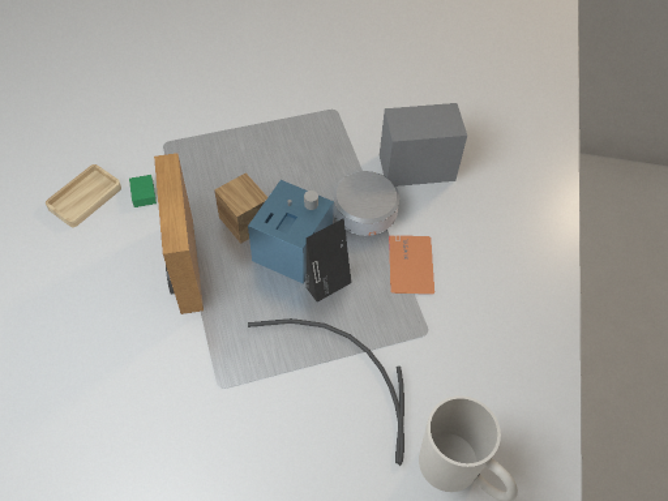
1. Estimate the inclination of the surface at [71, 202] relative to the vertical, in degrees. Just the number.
90
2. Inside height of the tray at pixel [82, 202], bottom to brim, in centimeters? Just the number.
0.9
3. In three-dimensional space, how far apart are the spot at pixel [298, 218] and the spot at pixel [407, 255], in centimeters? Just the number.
15.6
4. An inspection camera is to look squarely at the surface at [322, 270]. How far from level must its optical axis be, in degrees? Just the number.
13
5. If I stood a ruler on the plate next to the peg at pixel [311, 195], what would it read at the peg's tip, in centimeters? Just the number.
1.6
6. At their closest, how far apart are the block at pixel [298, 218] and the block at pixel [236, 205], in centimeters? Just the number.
0.5
